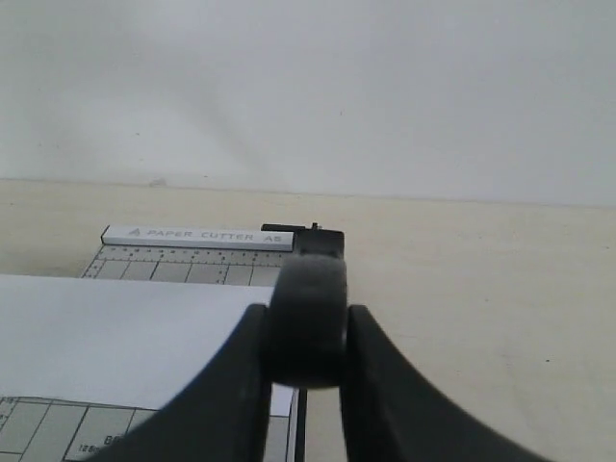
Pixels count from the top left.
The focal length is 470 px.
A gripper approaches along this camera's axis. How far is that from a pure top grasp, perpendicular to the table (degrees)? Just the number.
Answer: 54
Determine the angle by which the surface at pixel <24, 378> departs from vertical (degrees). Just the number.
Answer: 89
